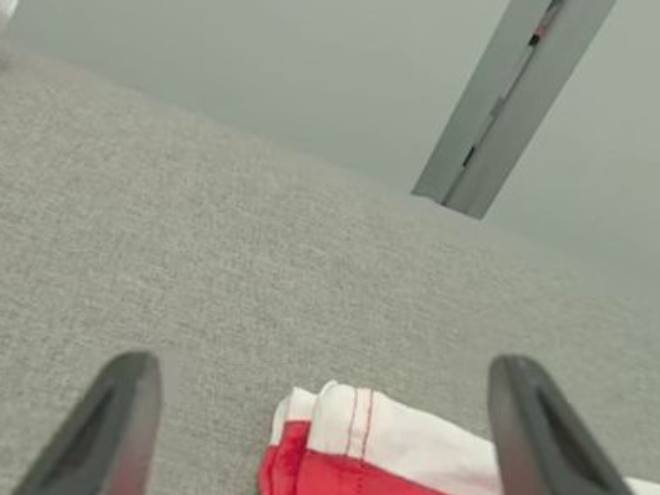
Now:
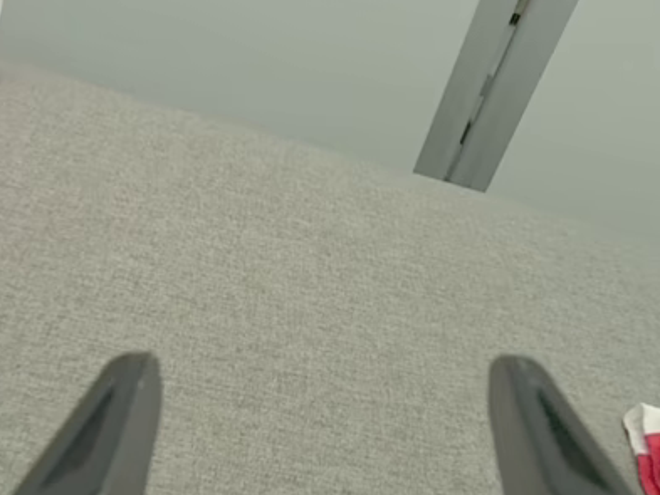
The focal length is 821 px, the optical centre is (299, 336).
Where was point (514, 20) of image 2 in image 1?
[533, 42]
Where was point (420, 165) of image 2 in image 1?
[420, 186]
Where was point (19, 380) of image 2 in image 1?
[20, 409]
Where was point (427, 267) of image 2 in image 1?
[439, 308]
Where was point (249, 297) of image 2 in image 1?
[260, 331]
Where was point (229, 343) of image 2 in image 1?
[238, 380]
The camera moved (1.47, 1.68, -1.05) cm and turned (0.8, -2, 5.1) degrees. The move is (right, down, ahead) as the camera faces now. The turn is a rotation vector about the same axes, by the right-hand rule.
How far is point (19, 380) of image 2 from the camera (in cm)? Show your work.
In image 1: (20, 409)
Lens distortion: small
With the camera's turn undone = (20, 409) rotated by (-0.8, 2, -5.1) degrees = (59, 443)
Shift in y = 443 - 380 = 63 px
Pixels from centre = 443 - 336 = 107 px
Depth = (focal length * move down - pixels from centre * move ahead) / shift = (821 * 1.68 - 107 * (-1.05)) / 63 = (1379.28 - (-112.35)) / 63 = 1491.63 / 63 = 23.7 cm
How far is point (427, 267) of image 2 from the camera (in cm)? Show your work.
In image 1: (439, 308)
Lens distortion: small
With the camera's turn undone = (439, 308) rotated by (-0.8, 2, -5.1) degrees = (466, 306)
Shift in x = 466 - 427 = 39 px
Pixels from centre = 466 - 299 = 167 px
Depth = (focal length * move right - pixels from centre * move ahead) / shift = (821 * 1.47 - 167 * (-1.05)) / 39 = (1206.87 - (-175.35)) / 39 = 1382.22 / 39 = 35.4 cm
